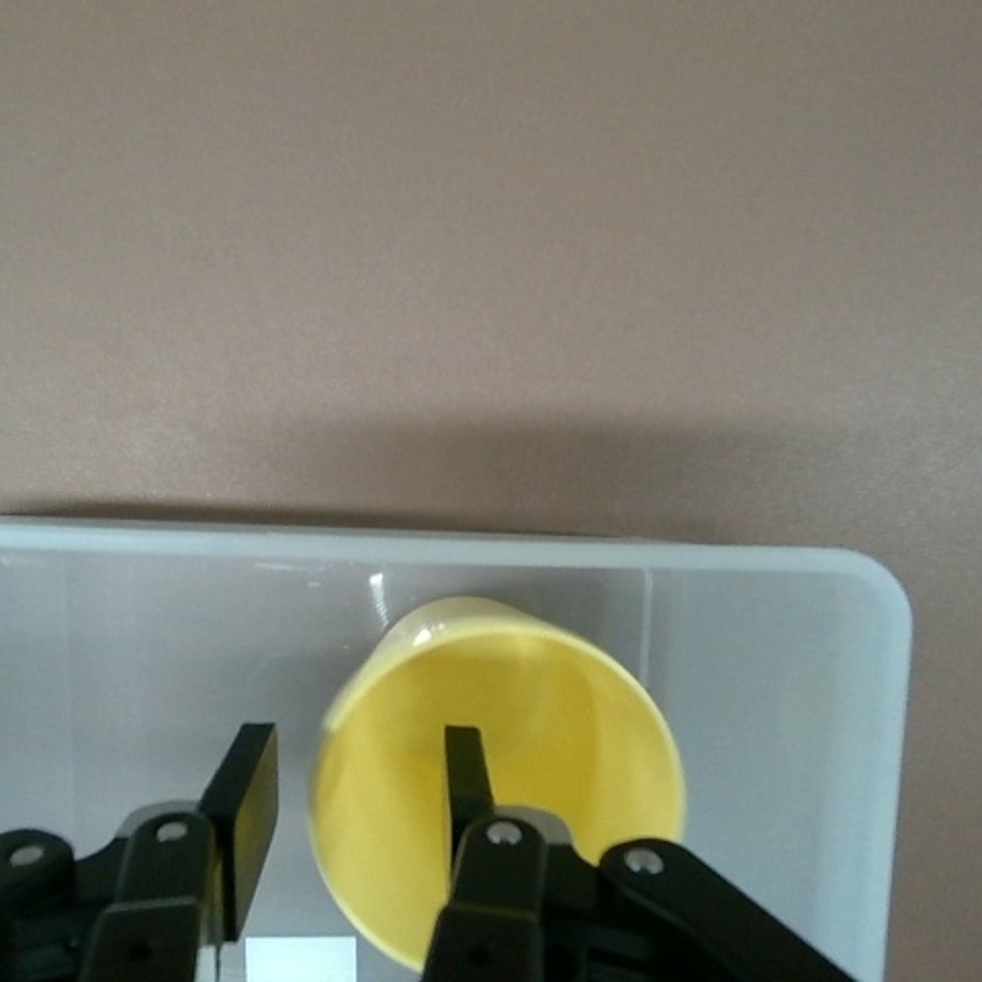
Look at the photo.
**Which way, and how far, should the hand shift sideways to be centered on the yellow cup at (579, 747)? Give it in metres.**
0.056 m right

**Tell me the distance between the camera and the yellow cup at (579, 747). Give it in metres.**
roughly 0.208 m

